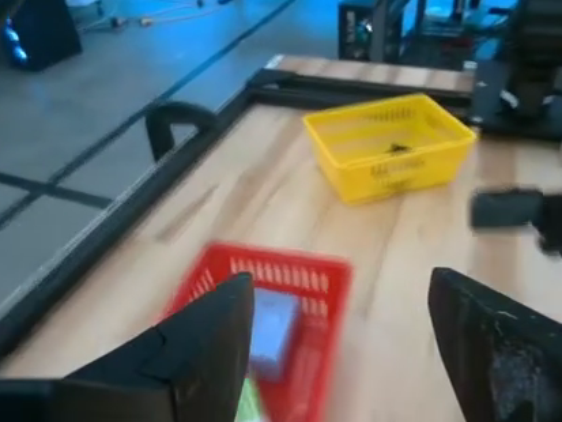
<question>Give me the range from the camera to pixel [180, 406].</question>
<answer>The depth is 60 millimeters.</answer>
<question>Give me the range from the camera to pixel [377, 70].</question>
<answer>The depth is 720 millimeters.</answer>
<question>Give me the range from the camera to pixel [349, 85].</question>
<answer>The depth is 647 millimeters.</answer>
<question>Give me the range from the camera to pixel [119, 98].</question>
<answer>The depth is 2765 millimeters.</answer>
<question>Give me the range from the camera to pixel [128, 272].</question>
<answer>The depth is 402 millimeters.</answer>
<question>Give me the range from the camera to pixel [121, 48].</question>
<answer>The depth is 3454 millimeters.</answer>
